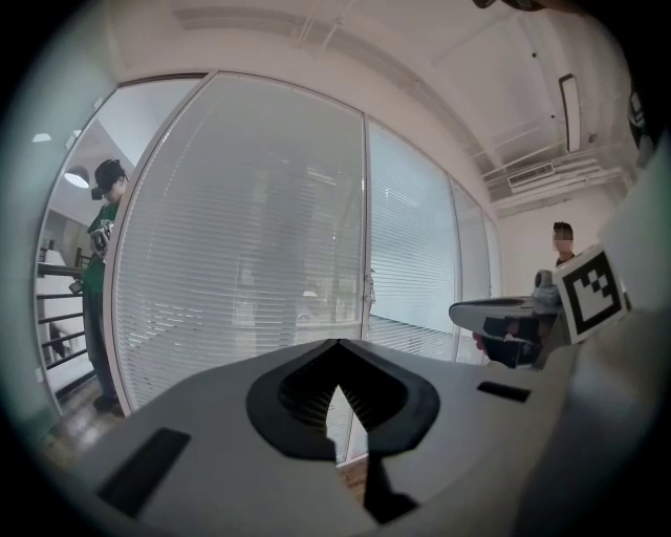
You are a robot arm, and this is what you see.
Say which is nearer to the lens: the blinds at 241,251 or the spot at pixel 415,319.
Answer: It's the blinds at 241,251.
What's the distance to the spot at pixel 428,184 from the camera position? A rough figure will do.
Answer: The camera is 109 cm from the spot at pixel 428,184.
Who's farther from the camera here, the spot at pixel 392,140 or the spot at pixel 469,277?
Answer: It would be the spot at pixel 469,277.
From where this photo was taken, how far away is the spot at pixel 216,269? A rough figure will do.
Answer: 47 cm.
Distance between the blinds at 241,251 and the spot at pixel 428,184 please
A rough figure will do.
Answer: About 137 cm apart.
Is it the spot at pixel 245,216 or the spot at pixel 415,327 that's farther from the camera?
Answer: Farther: the spot at pixel 415,327
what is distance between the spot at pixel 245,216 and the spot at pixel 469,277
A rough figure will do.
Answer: Approximately 181 cm.
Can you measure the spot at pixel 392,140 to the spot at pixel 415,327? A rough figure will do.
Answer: roughly 133 cm
